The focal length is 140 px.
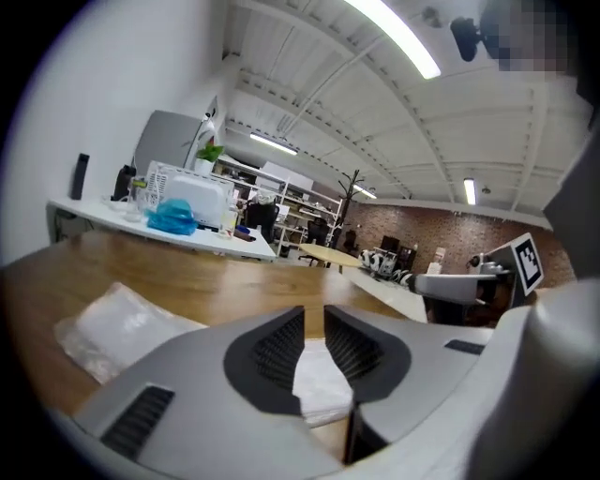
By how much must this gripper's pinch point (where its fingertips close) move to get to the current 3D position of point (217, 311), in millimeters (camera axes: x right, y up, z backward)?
(-173, -86, -107)

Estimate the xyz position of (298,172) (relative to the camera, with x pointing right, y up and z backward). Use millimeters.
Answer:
(-264, 1888, -3988)

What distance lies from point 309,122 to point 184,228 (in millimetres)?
2628

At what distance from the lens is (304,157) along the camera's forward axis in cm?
356.4

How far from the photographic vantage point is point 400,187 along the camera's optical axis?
341.6 centimetres

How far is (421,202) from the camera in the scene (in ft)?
11.015

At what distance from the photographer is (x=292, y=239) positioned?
3.548 meters

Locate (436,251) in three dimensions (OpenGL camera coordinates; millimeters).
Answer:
(3322, -401, -2884)

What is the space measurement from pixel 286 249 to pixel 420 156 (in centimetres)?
324.6

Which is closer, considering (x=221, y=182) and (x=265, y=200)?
(x=221, y=182)

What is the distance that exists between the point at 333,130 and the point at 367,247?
3.535 m

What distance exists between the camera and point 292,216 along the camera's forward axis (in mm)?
3514

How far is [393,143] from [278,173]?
305.8cm

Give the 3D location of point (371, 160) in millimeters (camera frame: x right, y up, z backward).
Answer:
(1468, 1731, -2849)

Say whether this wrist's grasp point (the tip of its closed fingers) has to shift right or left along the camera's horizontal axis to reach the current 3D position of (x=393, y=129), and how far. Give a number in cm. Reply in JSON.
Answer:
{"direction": "right", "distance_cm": 138.8}

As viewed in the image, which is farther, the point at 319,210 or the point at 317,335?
the point at 319,210

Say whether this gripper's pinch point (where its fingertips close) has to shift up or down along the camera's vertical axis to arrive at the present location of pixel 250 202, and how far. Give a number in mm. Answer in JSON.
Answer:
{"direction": "up", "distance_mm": 548}

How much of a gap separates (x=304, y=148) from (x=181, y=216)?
3617 mm

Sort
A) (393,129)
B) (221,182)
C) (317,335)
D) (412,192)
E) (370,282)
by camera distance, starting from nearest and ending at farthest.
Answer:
(317,335) → (221,182) → (393,129) → (370,282) → (412,192)

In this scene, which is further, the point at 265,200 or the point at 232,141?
the point at 232,141

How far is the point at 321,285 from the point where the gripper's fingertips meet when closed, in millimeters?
389

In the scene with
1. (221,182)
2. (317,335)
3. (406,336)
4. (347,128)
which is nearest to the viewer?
(406,336)

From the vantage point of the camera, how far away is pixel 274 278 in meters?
0.422

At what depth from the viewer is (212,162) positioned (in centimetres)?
64.2

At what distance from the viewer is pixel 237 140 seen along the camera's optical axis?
3058mm

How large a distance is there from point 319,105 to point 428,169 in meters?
2.473

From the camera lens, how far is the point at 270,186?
387.2 centimetres
